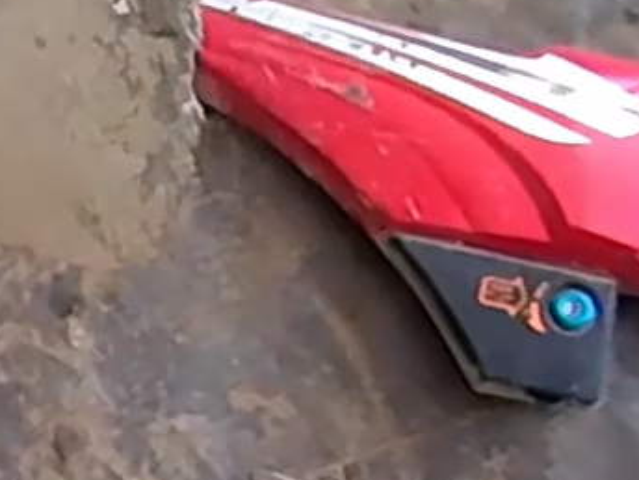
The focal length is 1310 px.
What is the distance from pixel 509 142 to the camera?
853 mm

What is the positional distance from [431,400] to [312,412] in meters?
0.077

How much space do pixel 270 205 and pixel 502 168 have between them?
6.30 inches

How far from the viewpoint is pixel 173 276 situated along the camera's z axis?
863mm

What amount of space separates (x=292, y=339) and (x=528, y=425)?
16.3cm

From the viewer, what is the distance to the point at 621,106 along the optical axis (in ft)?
2.860

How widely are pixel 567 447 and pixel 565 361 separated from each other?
0.063 meters

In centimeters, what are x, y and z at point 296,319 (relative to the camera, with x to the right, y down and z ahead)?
(-1.5, 5.2, 87.1)

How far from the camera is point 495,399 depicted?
83.6 centimetres

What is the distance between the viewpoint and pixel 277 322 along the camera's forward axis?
2.857 feet

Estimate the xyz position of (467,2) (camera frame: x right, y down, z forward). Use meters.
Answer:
(0.108, -0.173, 0.953)

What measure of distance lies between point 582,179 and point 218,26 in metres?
0.263

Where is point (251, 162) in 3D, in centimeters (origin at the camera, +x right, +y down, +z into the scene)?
(-4.6, -5.3, 89.5)

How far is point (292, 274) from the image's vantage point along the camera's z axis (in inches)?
34.53

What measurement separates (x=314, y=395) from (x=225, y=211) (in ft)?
0.453

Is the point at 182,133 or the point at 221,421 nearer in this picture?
the point at 182,133

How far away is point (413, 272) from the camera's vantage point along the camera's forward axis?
2.784 feet

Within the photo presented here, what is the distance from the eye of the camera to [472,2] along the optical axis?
95.5 cm

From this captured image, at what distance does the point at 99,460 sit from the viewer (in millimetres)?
828

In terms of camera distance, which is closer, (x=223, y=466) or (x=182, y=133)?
(x=182, y=133)
